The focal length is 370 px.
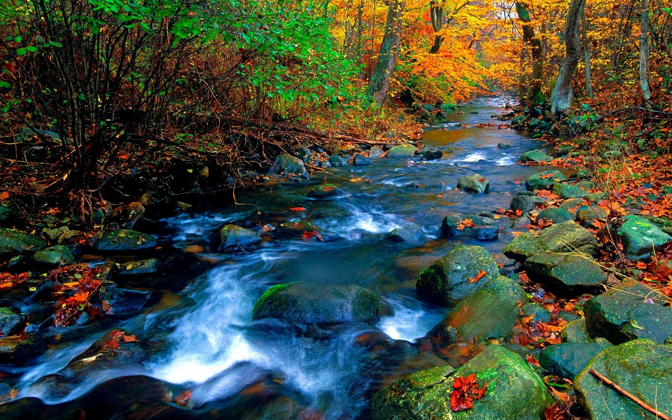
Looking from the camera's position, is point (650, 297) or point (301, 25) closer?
point (650, 297)

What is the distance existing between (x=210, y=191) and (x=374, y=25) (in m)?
12.8

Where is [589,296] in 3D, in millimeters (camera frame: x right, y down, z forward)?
(2922, 995, 4258)

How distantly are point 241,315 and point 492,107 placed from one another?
31.8 m

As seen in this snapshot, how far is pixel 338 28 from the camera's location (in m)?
17.9

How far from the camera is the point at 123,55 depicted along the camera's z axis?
5461 millimetres

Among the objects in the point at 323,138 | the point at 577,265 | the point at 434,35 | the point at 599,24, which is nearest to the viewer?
the point at 577,265

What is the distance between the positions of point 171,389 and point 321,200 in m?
5.95

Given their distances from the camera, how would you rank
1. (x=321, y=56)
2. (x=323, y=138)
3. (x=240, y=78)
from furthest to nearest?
(x=323, y=138) > (x=321, y=56) > (x=240, y=78)

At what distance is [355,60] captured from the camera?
52.2ft

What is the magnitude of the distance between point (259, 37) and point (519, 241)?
4.63 meters

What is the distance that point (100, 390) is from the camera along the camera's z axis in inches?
136

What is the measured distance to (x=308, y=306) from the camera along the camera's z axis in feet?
15.2

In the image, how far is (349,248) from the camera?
23.0ft

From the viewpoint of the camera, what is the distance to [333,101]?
9341 millimetres

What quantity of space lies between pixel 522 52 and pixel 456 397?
22903mm

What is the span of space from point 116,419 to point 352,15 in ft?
59.5

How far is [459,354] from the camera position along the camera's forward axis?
3.80 m

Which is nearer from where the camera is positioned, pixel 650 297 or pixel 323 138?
pixel 650 297

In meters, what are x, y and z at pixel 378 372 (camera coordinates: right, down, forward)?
(0.43, 1.68, 3.83)

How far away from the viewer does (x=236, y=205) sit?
8723 mm

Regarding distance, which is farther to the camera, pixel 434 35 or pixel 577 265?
pixel 434 35

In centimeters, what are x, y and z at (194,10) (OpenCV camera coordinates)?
(-169, -238, 447)
